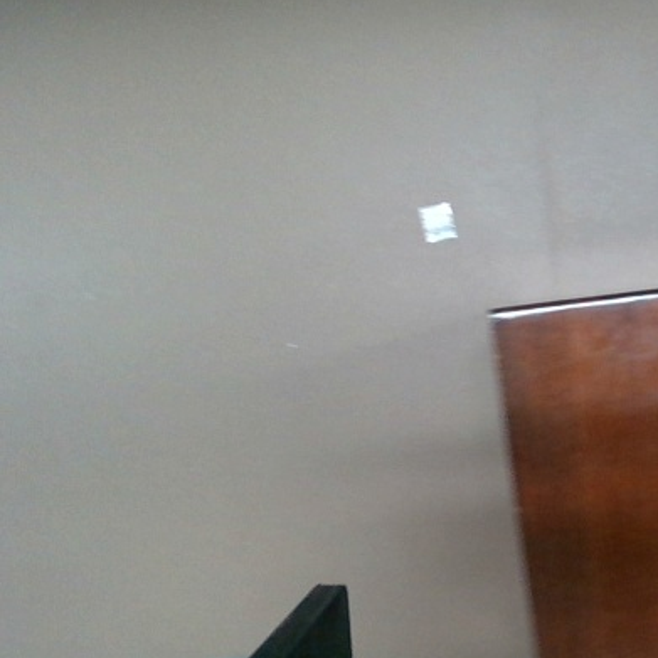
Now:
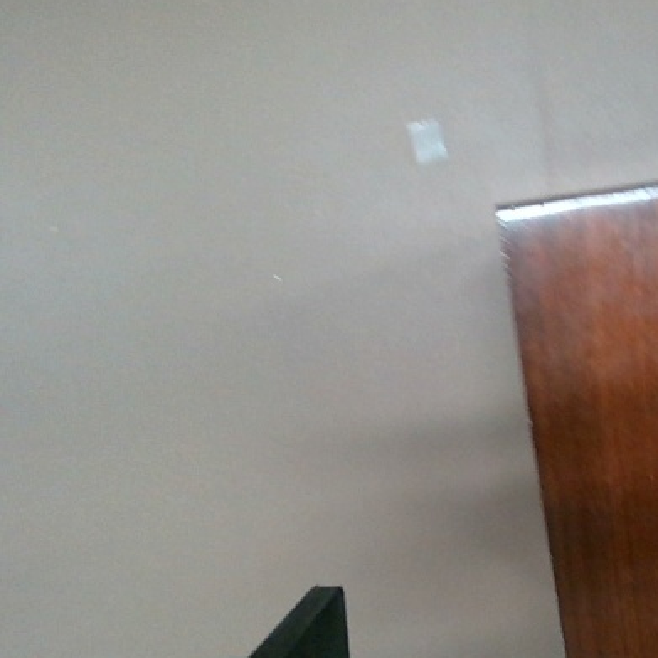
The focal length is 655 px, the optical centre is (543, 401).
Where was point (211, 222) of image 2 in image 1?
[232, 293]
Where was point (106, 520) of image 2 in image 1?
[120, 570]
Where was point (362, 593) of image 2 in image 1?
[361, 650]
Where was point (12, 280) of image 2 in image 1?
[48, 341]
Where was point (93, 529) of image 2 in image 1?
[107, 578]
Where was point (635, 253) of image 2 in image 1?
[619, 356]
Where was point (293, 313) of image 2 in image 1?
[306, 379]
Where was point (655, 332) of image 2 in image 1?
[637, 430]
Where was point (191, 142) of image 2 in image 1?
[218, 218]
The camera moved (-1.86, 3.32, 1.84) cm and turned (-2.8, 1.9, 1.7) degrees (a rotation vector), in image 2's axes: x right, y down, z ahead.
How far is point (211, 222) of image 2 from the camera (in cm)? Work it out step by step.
Match in image 1: (232, 293)
Lens distortion: small
Corrected for the turn = (232, 293) rotated by (2.8, -1.9, -1.7) degrees = (198, 268)
Disparity in y = 268 − 222 = 46 px
Pixels from centre = 268 − 401 = -133 px
Depth = (focal length × move down − pixels from centre × move ahead) ÷ disparity = (655 × 3.32 − (-133) × 1.84) ÷ 46 = (2174.6 − (-244.72)) ÷ 46 = 2419.32 ÷ 46 = 52.6 cm
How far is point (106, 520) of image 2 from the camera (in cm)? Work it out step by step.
Match in image 1: (120, 570)
Lens distortion: small
Corrected for the turn = (120, 570) rotated by (2.8, -1.9, -1.7) degrees = (99, 552)
Disparity in y = 552 − 520 = 32 px
Pixels from centre = 552 − 401 = 151 px
Depth = (focal length × move down − pixels from centre × move ahead) ÷ disparity = (655 × 3.32 − 151 × 1.84) ÷ 32 = (2174.6 − 277.84) ÷ 32 = 1896.76 ÷ 32 = 59.3 cm
